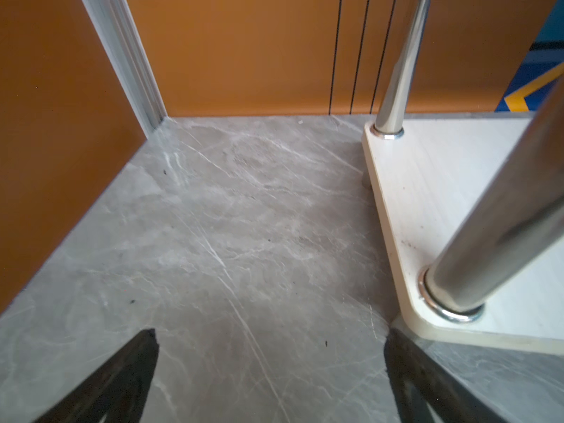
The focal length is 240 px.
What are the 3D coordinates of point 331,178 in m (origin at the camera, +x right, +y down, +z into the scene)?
(0.060, -0.039, 0.297)

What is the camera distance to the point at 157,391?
159 mm

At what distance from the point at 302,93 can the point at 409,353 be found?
41.8cm

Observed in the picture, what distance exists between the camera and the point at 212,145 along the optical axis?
361mm

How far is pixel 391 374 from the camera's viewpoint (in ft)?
0.310

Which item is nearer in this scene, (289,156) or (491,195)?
(491,195)

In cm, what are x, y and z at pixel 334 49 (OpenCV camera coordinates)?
(8.1, -24.0, 37.4)

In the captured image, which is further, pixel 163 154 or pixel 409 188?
pixel 163 154

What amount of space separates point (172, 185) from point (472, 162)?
31.5cm

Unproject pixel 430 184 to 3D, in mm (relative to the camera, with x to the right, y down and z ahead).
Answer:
(113, -20, 187)

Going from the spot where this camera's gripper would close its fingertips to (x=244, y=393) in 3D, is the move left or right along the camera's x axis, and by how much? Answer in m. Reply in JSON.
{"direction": "left", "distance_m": 0.020}

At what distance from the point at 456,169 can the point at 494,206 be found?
13.1 cm

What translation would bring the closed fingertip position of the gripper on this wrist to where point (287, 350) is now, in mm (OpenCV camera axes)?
(9, 45, 80)

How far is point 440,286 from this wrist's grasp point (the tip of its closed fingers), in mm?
88

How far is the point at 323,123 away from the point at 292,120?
0.053 meters

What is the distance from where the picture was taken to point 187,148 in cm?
35.8

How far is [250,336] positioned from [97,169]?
0.338 metres

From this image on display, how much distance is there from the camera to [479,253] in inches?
3.85

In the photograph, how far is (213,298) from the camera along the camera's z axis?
201 mm

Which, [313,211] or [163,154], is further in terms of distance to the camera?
[163,154]

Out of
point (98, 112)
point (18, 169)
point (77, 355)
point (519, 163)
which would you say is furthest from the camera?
point (98, 112)

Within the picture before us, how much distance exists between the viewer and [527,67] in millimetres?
378

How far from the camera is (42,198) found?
0.268 m

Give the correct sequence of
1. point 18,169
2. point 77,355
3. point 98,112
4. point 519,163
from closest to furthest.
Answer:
point 519,163 < point 77,355 < point 18,169 < point 98,112

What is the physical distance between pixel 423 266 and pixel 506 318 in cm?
3.9

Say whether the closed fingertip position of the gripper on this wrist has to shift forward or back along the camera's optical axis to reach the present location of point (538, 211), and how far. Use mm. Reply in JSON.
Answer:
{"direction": "back", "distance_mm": 17}

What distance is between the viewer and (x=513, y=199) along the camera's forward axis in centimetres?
8.2
